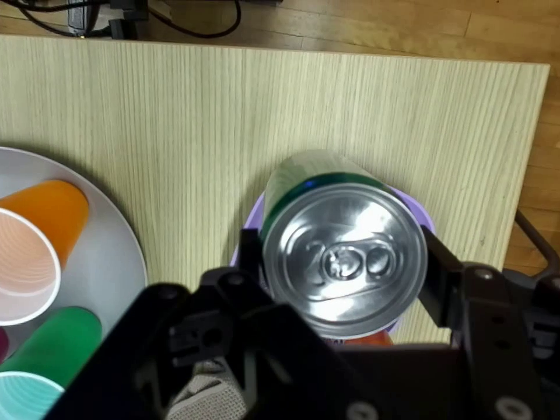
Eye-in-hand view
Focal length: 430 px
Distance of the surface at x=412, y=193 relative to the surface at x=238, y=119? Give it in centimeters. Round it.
19 centimeters.
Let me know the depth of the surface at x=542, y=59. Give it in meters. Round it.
1.13 meters.
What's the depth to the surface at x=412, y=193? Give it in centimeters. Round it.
43 centimeters.
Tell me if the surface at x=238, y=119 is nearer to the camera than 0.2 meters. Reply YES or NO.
NO.
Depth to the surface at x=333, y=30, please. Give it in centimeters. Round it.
107 centimeters.
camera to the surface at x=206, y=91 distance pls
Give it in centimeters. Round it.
38 centimeters.
